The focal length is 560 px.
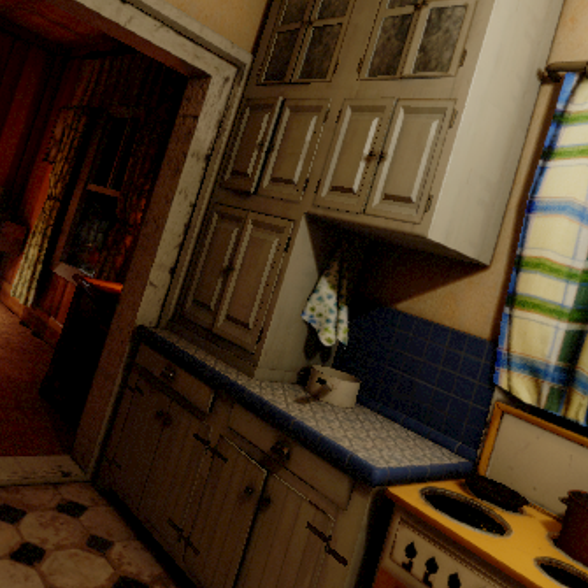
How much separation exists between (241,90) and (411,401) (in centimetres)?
173

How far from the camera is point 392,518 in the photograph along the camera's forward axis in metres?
1.77

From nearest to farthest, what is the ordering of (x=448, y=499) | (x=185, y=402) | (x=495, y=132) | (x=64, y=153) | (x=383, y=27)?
(x=448, y=499) → (x=495, y=132) → (x=383, y=27) → (x=185, y=402) → (x=64, y=153)

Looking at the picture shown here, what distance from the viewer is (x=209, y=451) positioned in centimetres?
232

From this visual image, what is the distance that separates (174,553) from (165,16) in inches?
90.7

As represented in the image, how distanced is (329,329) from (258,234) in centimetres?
53

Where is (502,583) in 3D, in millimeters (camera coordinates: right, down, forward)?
(513, 703, 1536)

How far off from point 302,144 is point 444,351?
1.06 metres

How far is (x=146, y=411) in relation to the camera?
264 centimetres

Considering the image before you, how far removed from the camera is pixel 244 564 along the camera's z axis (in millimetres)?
2085

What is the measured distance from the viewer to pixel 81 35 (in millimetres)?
5414

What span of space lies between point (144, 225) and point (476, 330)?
5.60 feet

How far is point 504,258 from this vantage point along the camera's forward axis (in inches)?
90.4

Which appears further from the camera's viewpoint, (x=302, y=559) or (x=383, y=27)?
(x=383, y=27)

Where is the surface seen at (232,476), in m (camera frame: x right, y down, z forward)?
(-0.23, 0.66, 2.18)

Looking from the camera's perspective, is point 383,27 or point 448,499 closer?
point 448,499

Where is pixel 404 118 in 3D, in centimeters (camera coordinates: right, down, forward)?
(42, -69, 212)

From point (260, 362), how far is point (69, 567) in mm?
1031

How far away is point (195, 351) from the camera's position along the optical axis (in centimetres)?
258

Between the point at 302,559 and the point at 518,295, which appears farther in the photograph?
the point at 518,295

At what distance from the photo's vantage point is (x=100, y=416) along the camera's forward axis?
9.40ft

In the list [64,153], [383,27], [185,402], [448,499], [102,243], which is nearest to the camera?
[448,499]

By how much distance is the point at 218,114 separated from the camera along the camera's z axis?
9.25 ft
